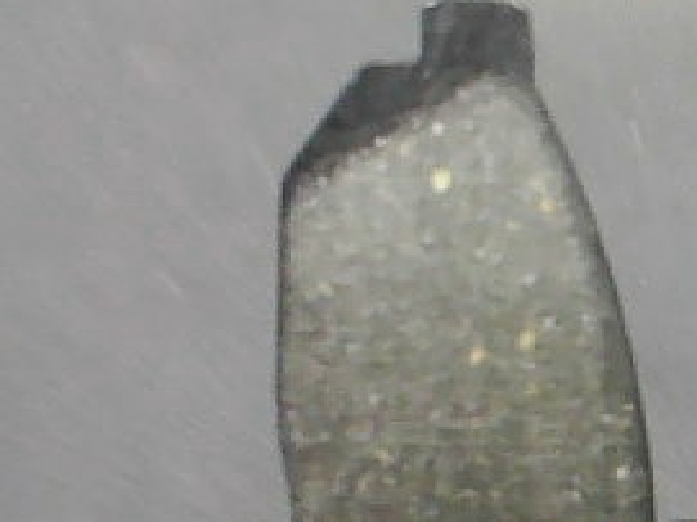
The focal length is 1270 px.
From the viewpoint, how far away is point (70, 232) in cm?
35.2

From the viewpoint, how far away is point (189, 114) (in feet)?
1.229

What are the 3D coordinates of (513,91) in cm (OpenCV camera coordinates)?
(1.6, -1.6, 12.1)

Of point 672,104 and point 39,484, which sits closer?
point 39,484

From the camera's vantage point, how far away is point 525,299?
118 millimetres

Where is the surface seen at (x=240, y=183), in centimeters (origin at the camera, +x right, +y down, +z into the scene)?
(-3.0, -2.2, 36.4)

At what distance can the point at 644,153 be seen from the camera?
1.247ft

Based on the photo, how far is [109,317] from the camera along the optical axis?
341mm

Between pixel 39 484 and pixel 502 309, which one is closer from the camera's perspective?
pixel 502 309

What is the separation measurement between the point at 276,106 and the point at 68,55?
0.061 meters

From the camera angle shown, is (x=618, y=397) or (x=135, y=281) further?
(x=135, y=281)

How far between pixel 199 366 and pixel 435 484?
0.732 feet

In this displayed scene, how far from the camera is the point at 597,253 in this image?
12.0cm

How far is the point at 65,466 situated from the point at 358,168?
0.219m

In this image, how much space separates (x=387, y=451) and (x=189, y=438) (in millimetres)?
214

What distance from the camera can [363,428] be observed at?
11.9 cm

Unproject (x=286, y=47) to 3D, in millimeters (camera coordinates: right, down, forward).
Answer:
(-18, -64, 389)

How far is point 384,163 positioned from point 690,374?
9.71 inches

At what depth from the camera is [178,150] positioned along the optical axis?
36.8cm

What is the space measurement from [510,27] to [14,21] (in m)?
0.285

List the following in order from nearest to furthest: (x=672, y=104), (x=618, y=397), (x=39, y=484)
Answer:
(x=618, y=397) → (x=39, y=484) → (x=672, y=104)

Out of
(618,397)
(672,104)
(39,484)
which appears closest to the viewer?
(618,397)

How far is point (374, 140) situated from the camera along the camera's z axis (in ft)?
0.398
